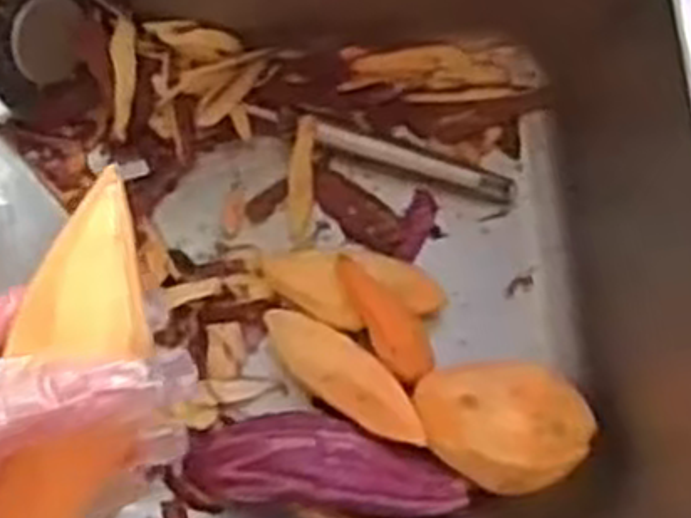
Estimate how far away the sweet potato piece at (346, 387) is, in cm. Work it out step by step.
Endpoints: (265, 324), (423, 426)
Real size ≈ 10.7 cm
Size in pixels = sqrt((423 - 265)^2 + (426 - 324)^2) = 188 px
Focal length ≈ 1240 px
Depth = focal length * real size / size in pixels = 1240 * 10.7 / 188 = 70.6 cm
